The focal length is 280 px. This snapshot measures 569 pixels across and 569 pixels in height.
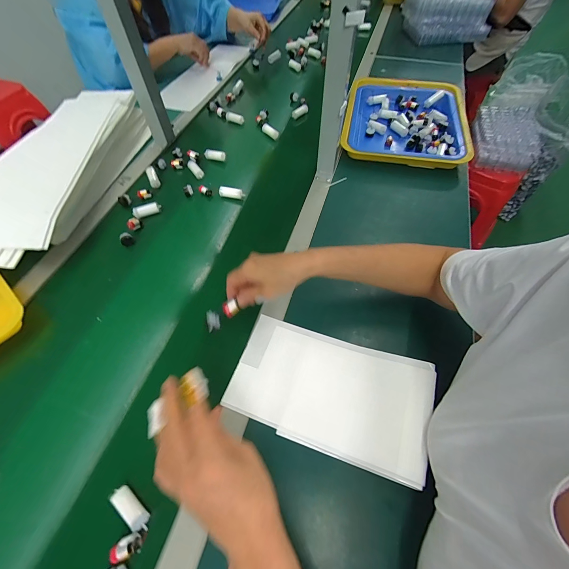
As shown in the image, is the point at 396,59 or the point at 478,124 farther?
the point at 478,124

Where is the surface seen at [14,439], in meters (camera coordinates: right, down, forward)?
(-0.379, 0.218, 0.394)

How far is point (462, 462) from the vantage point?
26.6 cm

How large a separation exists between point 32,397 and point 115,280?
213mm

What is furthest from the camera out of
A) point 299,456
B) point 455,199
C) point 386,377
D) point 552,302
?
point 455,199

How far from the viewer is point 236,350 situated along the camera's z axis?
51.5cm

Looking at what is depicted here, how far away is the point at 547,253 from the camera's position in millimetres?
241

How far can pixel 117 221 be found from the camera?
60.8 centimetres

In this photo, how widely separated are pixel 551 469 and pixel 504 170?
1.180 m

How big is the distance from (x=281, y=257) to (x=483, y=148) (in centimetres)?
104.3

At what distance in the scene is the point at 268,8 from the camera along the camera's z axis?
1213 millimetres

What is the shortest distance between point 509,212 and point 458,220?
123.2 centimetres

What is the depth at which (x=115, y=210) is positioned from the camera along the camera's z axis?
25.06 inches

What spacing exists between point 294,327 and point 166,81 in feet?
3.454

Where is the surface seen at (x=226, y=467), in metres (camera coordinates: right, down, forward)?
(-0.049, 0.155, 0.238)

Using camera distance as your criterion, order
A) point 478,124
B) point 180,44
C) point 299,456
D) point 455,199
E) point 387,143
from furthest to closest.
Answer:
point 478,124, point 180,44, point 387,143, point 455,199, point 299,456

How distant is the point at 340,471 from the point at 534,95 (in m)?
2.439

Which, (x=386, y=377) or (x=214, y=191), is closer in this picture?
(x=386, y=377)

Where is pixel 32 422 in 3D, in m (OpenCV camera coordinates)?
(-0.365, 0.200, 0.407)

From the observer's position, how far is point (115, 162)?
2.301 feet

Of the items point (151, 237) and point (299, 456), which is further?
point (151, 237)

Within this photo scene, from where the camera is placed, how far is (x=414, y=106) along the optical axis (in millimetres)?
756

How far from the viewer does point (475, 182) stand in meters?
1.080
